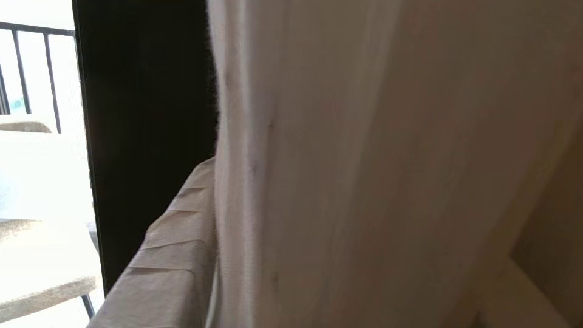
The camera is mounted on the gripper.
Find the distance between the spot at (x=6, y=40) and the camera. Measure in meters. 1.77 meters
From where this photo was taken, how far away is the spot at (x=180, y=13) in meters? 0.29 meters
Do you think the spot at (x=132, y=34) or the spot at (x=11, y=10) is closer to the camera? the spot at (x=132, y=34)
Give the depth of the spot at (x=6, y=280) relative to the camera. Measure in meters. 1.28 meters
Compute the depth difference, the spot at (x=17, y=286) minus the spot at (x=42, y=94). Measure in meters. -0.59 meters
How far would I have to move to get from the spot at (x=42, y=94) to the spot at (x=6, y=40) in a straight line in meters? 0.26 meters
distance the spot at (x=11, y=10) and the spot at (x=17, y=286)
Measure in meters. 1.24 meters
